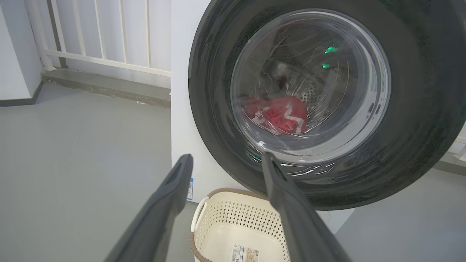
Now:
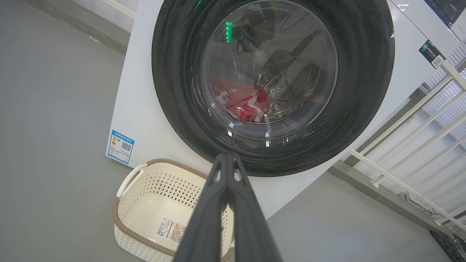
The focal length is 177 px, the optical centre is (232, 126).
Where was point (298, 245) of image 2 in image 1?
[387, 250]
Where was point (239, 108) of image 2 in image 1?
[277, 124]
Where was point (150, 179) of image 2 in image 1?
[213, 209]
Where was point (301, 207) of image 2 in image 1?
[379, 207]
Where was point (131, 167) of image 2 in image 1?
[197, 202]
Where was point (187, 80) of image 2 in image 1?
[222, 115]
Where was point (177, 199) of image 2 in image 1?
[242, 224]
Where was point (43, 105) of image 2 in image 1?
[117, 166]
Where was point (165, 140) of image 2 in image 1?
[217, 171]
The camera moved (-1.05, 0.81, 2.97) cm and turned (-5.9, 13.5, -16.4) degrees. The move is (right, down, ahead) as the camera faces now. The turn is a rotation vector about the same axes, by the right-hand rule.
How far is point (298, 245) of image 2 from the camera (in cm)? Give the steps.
Same point in image 1: (387, 250)
Lens distortion: too large to triangulate
Estimated depth ≈ 65.8 cm
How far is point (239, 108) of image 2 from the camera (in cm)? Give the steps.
Same point in image 1: (277, 124)
Lens distortion: small
Without the rotation = (277, 124) rotated by (5.9, -13.5, 16.4) degrees = (236, 113)
Parallax in y = 113 - 108 = 5 px, too small to triangulate
Estimated depth ≈ 49.7 cm
